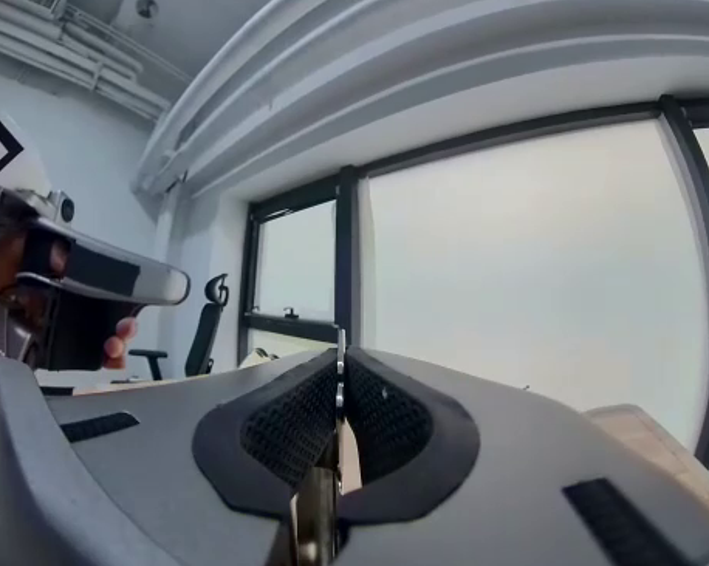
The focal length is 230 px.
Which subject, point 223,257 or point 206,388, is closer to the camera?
point 206,388

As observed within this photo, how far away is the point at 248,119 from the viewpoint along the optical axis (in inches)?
37.46

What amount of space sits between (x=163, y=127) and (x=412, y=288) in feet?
5.489

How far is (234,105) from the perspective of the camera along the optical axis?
33.17 inches

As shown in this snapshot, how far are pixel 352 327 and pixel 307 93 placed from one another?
44.18 inches

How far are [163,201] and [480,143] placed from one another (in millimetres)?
2435

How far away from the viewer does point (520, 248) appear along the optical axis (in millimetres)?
818

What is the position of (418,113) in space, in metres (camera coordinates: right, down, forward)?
(0.261, -0.644, 0.738)

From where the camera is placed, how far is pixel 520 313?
820 mm

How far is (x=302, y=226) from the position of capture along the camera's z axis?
138.8 cm

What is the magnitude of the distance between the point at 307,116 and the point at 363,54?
18.48 inches

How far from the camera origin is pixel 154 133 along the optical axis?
4.383 feet

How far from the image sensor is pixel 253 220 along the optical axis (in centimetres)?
160.7

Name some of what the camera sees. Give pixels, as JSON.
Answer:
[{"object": "metal strip", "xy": [333, 339]}]

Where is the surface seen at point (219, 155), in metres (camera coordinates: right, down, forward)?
(-0.943, -0.851, 1.297)

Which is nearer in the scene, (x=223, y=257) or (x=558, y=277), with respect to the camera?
(x=558, y=277)

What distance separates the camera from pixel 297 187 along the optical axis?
4.591ft

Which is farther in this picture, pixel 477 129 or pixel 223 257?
pixel 223 257
